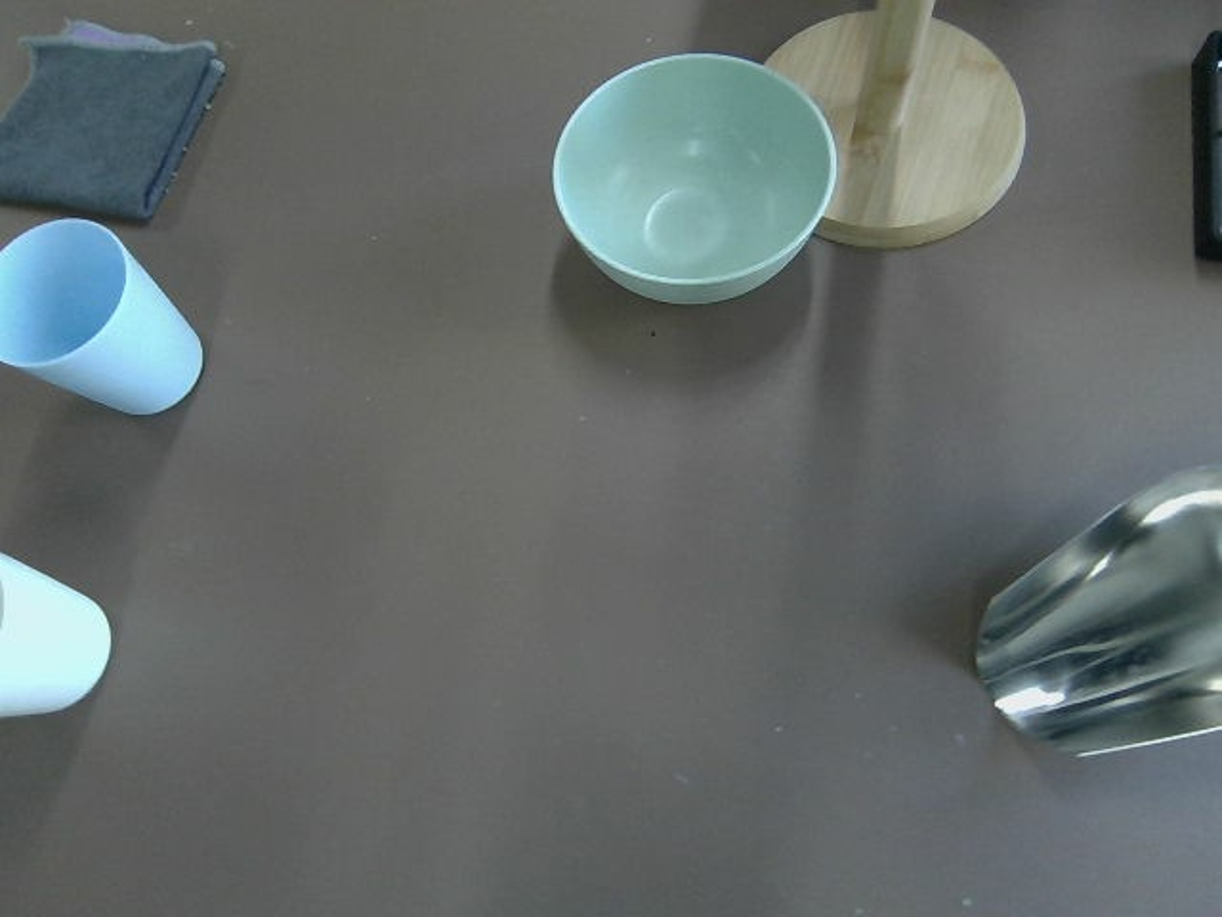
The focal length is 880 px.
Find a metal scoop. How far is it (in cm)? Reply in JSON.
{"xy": [1117, 640], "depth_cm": 35.7}
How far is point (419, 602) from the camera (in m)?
0.419
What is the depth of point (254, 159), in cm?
52.4
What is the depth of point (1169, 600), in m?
0.356
